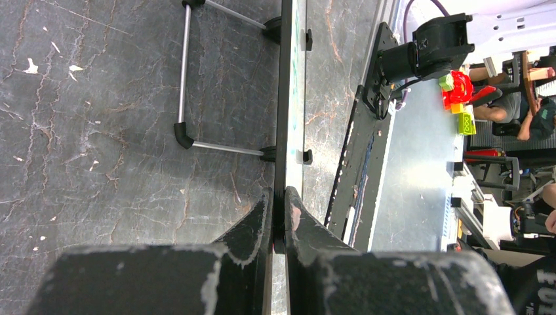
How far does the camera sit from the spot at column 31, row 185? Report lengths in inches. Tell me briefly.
7.5 inches.
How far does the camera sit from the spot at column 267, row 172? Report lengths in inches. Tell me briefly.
13.3 inches.
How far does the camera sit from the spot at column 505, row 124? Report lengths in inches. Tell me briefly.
144.2 inches.
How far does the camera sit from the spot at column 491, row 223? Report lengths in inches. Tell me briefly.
37.1 inches.
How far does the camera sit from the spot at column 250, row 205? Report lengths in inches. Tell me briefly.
12.5 inches.
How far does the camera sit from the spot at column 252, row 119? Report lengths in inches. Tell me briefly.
12.9 inches.
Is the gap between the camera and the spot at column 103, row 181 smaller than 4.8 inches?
no
